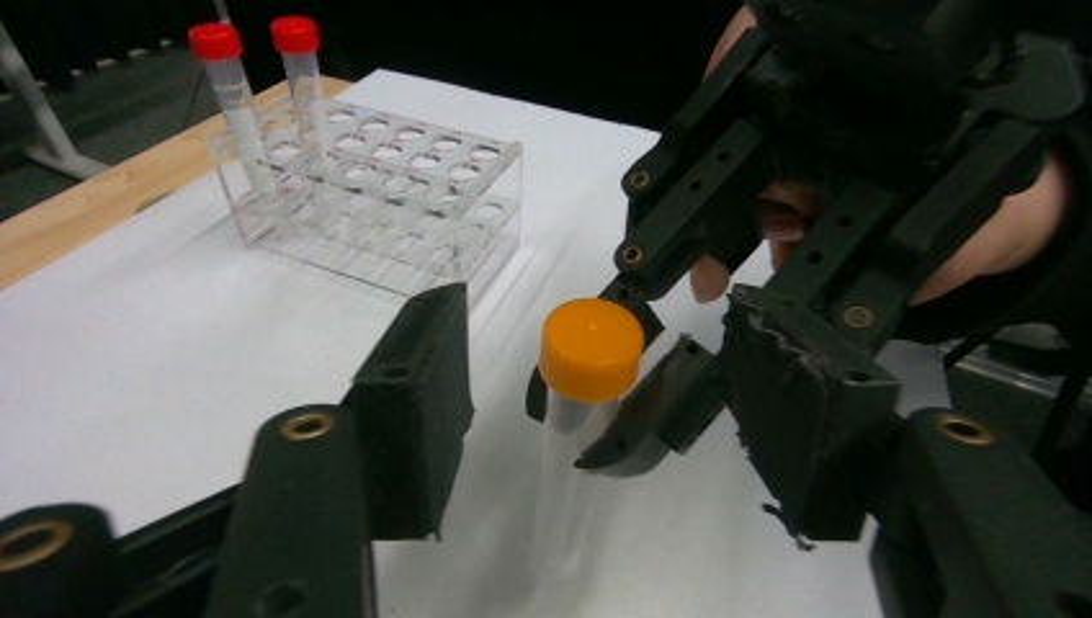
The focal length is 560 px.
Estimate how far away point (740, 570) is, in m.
0.224
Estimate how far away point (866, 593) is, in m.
0.220
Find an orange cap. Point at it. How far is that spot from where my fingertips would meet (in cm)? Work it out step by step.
Where the fingertips would meet: pixel (593, 347), depth: about 11.4 cm
Orange cap: pixel (593, 338), depth: about 11.4 cm
Forward = object depth - fingertip depth = 11.4 - 11.4 = 0.0 cm
Right of the fingertips: about 0.0 cm
Down from the fingertips: about -0.2 cm
Distance = sqrt(forward^2 + right^2 + down^2) = sqrt(0.0^2 + 0.0^2 + (-0.2)^2) = 0.2 cm
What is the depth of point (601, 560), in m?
0.224
